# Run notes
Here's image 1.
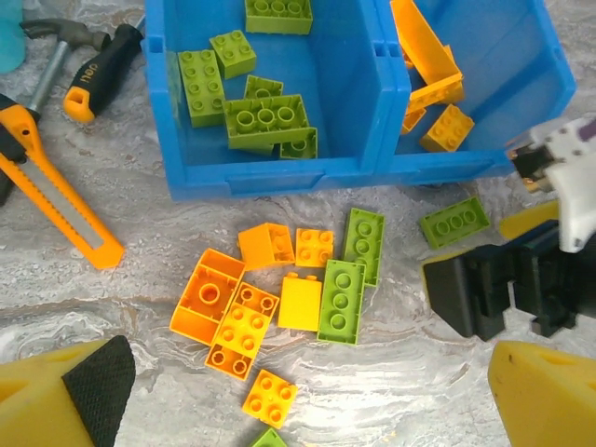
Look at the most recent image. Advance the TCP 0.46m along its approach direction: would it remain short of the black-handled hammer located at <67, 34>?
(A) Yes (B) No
B
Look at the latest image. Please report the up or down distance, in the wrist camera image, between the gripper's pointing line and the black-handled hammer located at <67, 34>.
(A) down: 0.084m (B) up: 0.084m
B
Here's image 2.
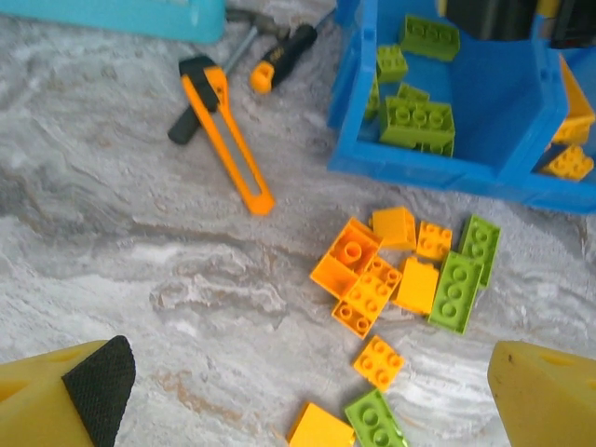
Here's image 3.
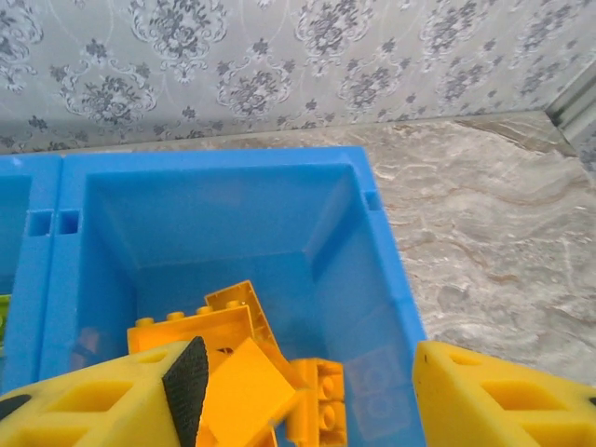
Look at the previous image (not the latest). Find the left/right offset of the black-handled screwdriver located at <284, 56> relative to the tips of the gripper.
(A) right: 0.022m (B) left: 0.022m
B
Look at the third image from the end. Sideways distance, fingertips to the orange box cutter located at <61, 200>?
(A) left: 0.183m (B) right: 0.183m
A
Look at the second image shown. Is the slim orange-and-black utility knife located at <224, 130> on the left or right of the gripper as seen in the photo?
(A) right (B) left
B
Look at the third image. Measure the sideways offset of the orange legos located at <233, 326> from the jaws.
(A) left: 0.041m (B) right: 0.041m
A
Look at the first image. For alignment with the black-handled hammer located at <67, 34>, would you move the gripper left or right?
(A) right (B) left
B
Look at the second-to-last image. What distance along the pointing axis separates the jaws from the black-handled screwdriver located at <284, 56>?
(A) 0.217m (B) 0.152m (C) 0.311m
C
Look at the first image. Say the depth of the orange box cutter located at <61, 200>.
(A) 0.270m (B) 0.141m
A
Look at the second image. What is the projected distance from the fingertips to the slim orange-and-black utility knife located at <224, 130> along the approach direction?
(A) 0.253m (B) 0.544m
A
